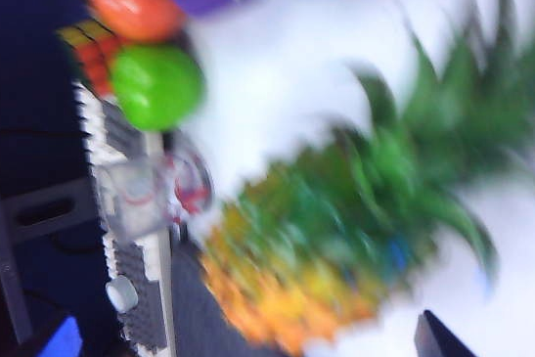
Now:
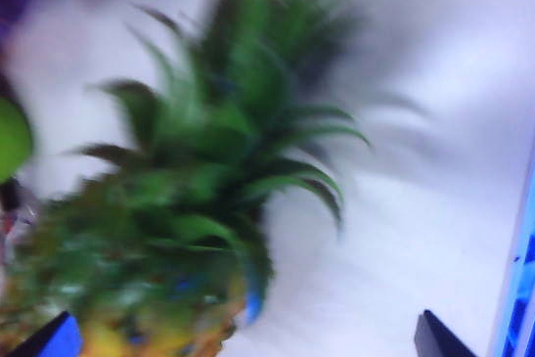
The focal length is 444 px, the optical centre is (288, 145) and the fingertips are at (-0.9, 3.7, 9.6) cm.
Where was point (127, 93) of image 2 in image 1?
[367, 80]
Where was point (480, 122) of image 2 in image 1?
out of view
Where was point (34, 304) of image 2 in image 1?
[265, 236]
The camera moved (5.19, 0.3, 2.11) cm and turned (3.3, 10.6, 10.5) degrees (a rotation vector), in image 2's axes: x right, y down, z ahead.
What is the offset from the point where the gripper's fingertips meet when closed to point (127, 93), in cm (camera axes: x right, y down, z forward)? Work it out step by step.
Same point in image 1: (367, 80)
Lens distortion: small
With the camera's turn undone = (367, 80) rotated by (-3.3, -10.6, -10.5) degrees = (274, 101)
Disparity in x = 274 - 127 = 147 px
Pixels from centre = 274 - 288 = -14 px
Depth = (focal length * move right - pixels from centre * move ahead) / disparity = (444 * 5.19 - (-14) * 2.11) / 147 = (2304.36 - (-29.54)) / 147 = 2333.9 / 147 = 15.9 cm
Right of the camera = (x - centre x) * depth / focal length = (127 - 288) * 15.9 / 444 = -5.8 cm
Down from the camera = (y - centre y) * depth / focal length = (93 - 145) * 15.9 / 444 = -1.9 cm
Offset = (right, down, depth) - fingertips = (-5.8, -1.9, 15.9) - (-0.9, 3.7, 9.6) = (-4.9, -5.6, 6.3) cm
Would the fingertips close on that exact spot? no
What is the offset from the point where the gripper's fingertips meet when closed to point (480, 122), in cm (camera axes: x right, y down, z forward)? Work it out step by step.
Same point in image 1: out of view, so can't triangulate
Depth: about 13.8 cm
Right of the camera = (x - centre x) * depth / focal length = (480 - 288) * 13.8 / 444 = 6.0 cm
Down from the camera = (y - centre y) * depth / focal length = (122 - 145) * 13.8 / 444 = -0.7 cm
Offset = (right, down, depth) - fingertips = (6.0, -0.7, 13.8) - (-0.9, 3.7, 9.6) = (6.9, -4.4, 4.2) cm
Would the fingertips close on that exact spot? no
